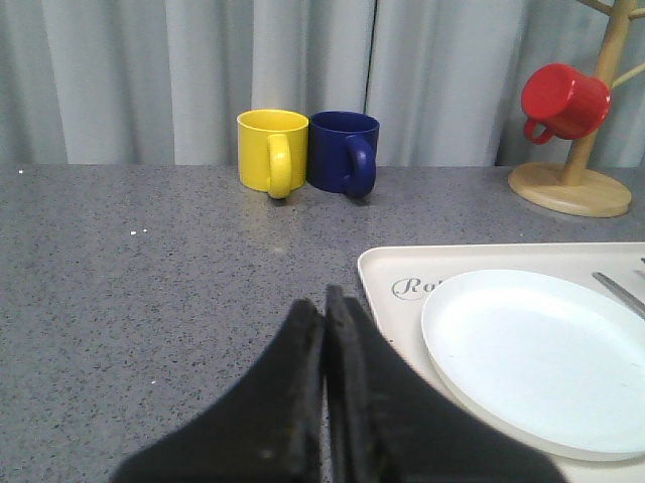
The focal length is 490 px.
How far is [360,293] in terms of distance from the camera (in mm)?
439

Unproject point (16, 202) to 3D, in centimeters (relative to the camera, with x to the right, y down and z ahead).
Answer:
(-34.3, -1.8, 55.8)

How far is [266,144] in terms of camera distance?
58.2 centimetres

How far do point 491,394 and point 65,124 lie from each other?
22.93 inches

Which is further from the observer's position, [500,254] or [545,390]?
[500,254]

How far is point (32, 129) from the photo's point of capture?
66.9cm

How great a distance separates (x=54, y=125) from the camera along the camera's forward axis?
659mm

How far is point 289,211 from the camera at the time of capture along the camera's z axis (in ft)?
1.880

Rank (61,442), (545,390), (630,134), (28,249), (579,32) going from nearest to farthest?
(61,442) < (545,390) < (28,249) < (579,32) < (630,134)

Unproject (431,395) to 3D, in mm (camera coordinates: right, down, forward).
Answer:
(17, 27, 76)

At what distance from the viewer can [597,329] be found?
1.321ft

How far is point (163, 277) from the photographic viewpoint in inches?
17.55

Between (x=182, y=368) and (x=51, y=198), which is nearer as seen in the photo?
(x=182, y=368)

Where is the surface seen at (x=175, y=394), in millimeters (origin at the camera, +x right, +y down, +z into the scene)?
(-98, 117, 329)

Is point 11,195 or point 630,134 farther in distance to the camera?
point 630,134

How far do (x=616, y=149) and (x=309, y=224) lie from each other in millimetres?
514

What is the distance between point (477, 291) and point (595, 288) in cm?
12.0

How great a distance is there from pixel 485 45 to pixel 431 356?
17.88 inches

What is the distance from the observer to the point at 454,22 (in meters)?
0.636

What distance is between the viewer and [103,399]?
0.323m

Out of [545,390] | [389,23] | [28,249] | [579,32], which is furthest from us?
[579,32]

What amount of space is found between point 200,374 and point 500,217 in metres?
0.397

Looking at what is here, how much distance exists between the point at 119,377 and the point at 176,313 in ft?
0.237
